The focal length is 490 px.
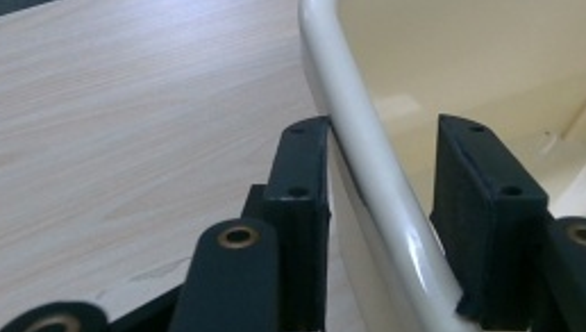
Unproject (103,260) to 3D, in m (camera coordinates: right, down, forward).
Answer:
(-0.087, 0.043, 0.242)

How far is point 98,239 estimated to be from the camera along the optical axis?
9.73 inches

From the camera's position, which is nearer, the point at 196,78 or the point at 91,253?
the point at 91,253

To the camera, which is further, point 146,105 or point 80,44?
point 80,44

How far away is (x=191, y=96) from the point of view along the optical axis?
284mm

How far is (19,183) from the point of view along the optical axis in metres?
0.27

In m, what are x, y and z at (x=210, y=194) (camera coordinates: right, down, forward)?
(-0.041, 0.014, 0.254)

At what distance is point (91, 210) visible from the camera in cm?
25.5

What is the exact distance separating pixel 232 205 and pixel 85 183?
0.256 feet

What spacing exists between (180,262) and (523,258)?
19.0 cm

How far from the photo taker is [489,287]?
0.241ft

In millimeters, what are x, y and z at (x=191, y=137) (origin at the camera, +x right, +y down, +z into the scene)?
(-54, -16, 271)

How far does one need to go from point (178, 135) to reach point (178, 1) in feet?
0.35

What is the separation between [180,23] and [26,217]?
141 mm

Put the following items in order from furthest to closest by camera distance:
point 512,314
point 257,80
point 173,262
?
point 257,80
point 173,262
point 512,314

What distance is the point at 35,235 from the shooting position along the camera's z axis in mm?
251

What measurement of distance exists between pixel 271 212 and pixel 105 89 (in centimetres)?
24.5

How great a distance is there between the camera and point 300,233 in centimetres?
7.6

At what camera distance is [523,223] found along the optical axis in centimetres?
7.0

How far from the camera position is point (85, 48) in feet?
1.01

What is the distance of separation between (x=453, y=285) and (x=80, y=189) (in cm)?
22.4

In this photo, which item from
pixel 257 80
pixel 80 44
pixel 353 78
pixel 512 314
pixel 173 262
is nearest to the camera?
pixel 512 314

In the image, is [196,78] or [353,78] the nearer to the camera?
[353,78]
